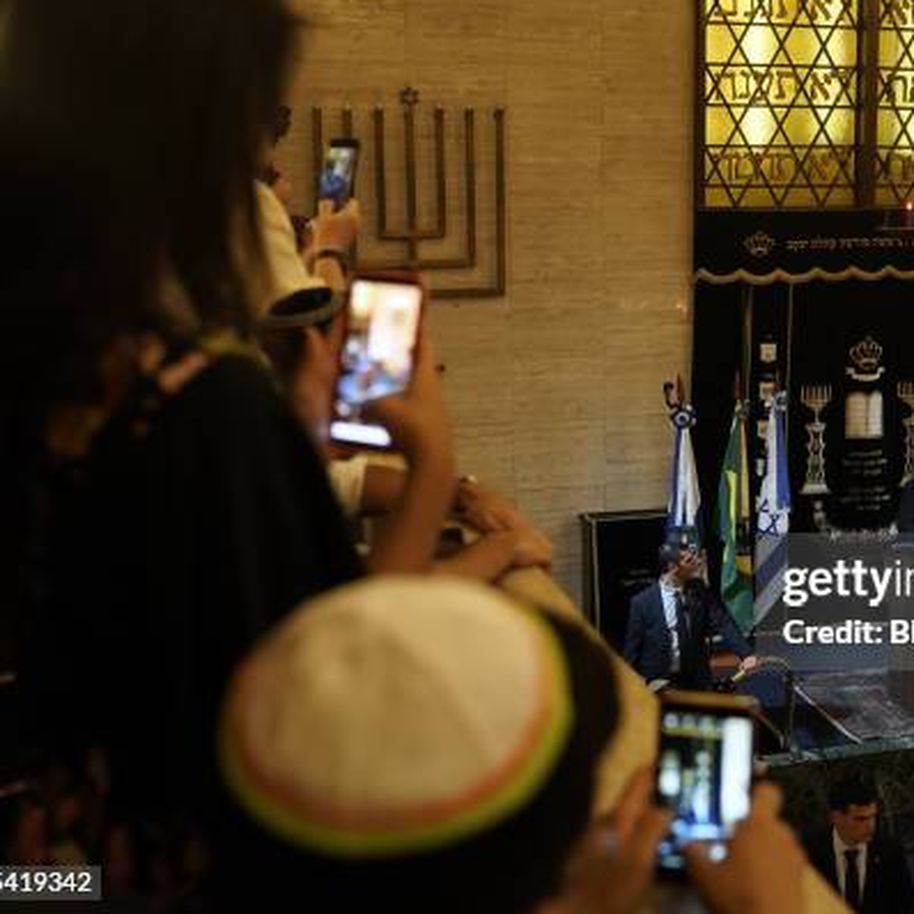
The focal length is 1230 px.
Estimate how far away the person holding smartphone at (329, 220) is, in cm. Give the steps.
Edges: (287, 106), (305, 291)
Physical size across the view ≈ 29.8 cm
Size in pixels = √((305 - 287)² + (291 - 106)²) = 186 px
Depth = focal length × physical size / size in pixels = 1230 × 29.8 / 186 = 197.1 cm
